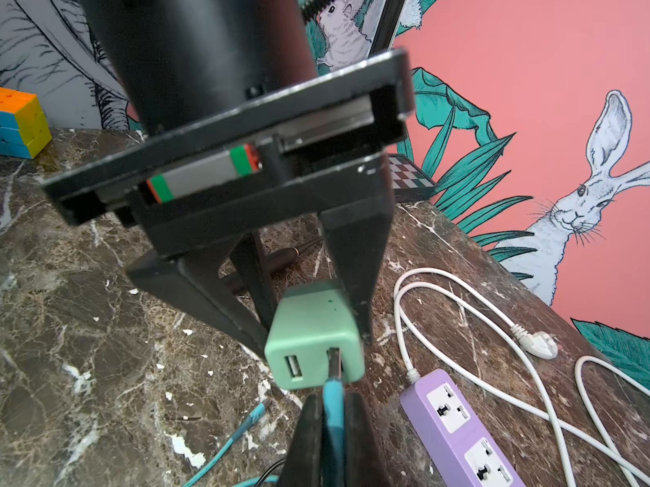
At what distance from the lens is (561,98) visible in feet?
1.484

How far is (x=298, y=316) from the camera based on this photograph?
4.81 inches

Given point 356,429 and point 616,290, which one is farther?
point 616,290

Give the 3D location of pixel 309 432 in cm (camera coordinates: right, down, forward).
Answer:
(-0.4, 4.8, 7.3)

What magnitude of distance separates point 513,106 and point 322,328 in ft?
1.936

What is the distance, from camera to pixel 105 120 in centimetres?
48.1

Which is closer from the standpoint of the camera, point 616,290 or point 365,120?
point 365,120

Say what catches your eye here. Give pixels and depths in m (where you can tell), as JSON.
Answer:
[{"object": "mint-green USB wall adapter", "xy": [315, 341], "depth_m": 0.110}, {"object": "teal cable", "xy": [333, 399]}]

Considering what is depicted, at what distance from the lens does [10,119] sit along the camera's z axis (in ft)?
1.048

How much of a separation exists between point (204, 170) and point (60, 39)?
53.6 cm

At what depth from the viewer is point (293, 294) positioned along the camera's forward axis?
13.7cm

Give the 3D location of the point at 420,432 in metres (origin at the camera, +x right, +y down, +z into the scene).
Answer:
(0.091, 0.168, 0.254)

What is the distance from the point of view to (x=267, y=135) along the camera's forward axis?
0.223 feet

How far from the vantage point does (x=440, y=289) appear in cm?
41.2

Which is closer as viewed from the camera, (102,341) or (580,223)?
(102,341)

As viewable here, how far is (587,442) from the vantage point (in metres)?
0.300

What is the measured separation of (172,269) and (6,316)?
26.4 cm

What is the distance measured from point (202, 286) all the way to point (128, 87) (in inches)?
2.16
